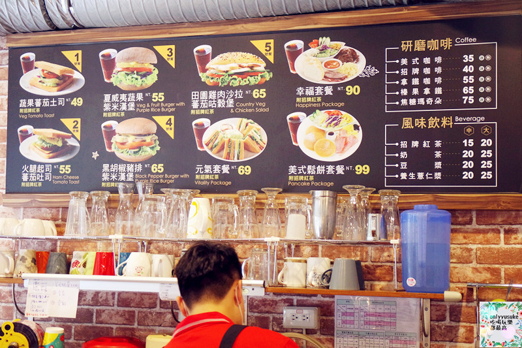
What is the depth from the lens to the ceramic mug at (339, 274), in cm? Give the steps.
Edges: (320, 278), (358, 278)
Physical size across the view ≈ 12.4 cm
Size in pixels = 358 - 320 = 38 px
Focal length ≈ 780 px
Depth = focal length × physical size / size in pixels = 780 × 12.4 / 38 = 254.5 cm
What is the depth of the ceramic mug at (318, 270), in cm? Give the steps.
Edges: (318, 257), (318, 287)
Physical size across the view ≈ 9.7 cm
Size in pixels = 287 - 257 = 30 px
Depth = focal length × physical size / size in pixels = 780 × 9.7 / 30 = 252.2 cm
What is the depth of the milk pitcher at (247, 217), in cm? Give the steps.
Edges: (247, 189), (248, 238)
Physical size across the view ≈ 16.7 cm
Size in pixels = √((248 - 247)² + (238 - 189)²) = 49 px
Depth = focal length × physical size / size in pixels = 780 × 16.7 / 49 = 265.8 cm
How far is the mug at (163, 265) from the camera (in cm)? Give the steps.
Edges: (163, 254), (163, 277)
Physical size across the view ≈ 8.1 cm
Size in pixels = 277 - 254 = 23 px
Depth = focal length × physical size / size in pixels = 780 × 8.1 / 23 = 274.7 cm
